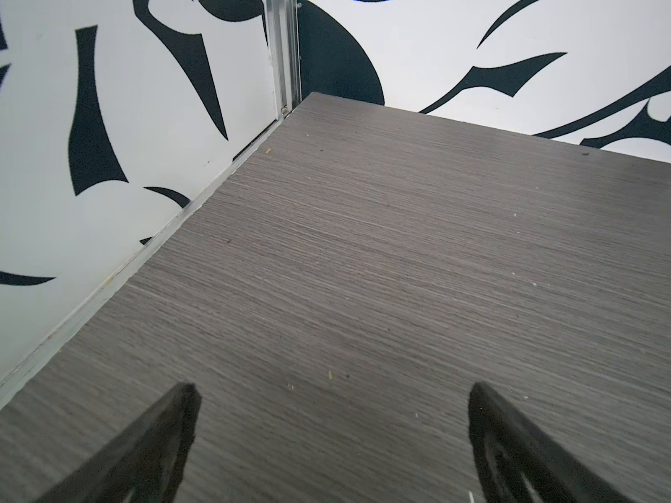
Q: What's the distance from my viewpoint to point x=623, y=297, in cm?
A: 21.3 centimetres.
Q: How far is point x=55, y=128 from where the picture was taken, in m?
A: 0.195 metres.
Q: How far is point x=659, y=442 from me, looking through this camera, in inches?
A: 6.2 inches.
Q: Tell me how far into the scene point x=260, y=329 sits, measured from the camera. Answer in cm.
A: 18.7 centimetres.
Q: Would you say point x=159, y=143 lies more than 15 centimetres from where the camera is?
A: Yep.
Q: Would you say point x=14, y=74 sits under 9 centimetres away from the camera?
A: Nope.
